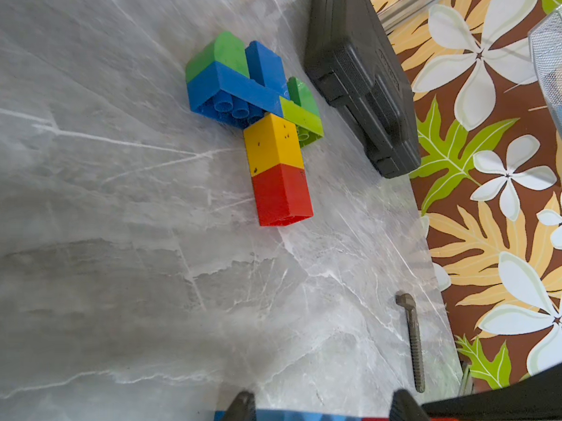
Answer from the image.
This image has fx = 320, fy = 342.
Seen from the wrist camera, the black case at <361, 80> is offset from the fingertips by 4.7 centimetres to the right.
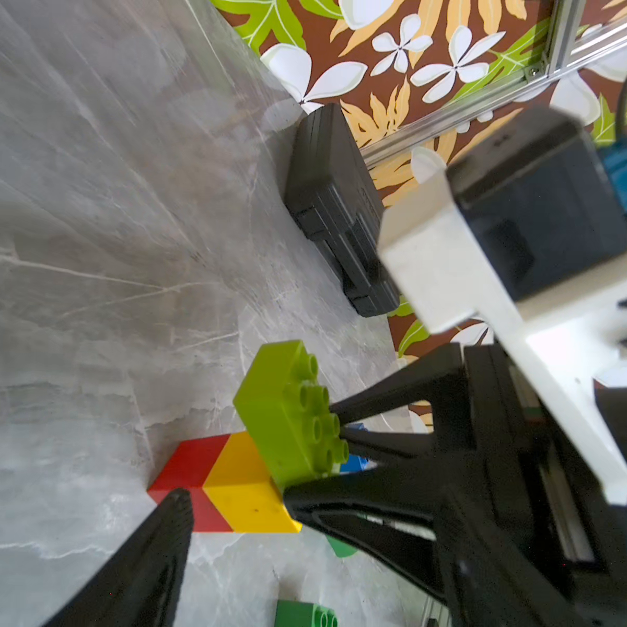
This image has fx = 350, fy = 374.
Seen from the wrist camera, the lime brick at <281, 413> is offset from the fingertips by 1.1 centimetres to the left.
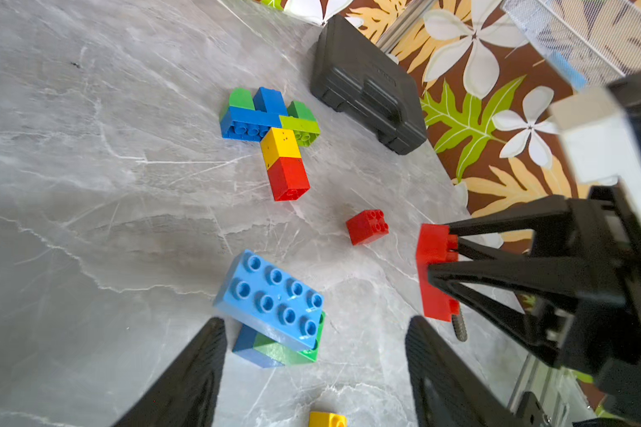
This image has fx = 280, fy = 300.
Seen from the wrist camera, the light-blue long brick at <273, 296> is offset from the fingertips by 2.5 centimetres to the left.
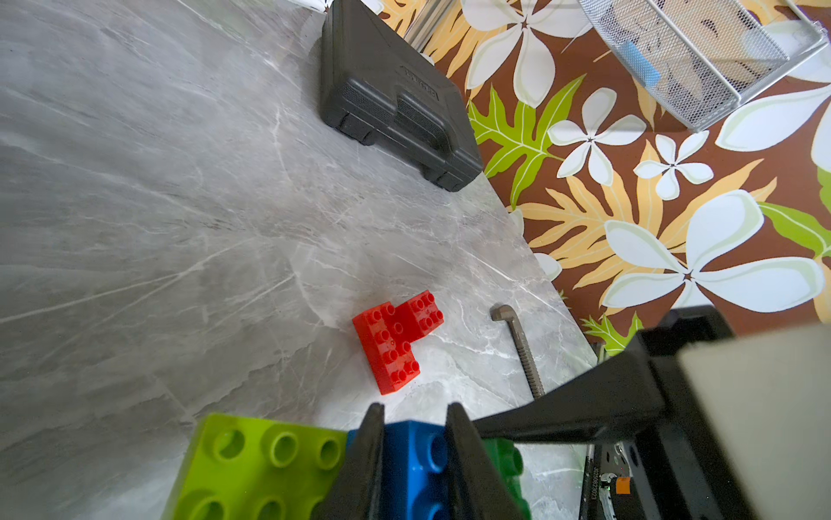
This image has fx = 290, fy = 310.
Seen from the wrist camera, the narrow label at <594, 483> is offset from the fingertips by 23.0 centimetres to the right.
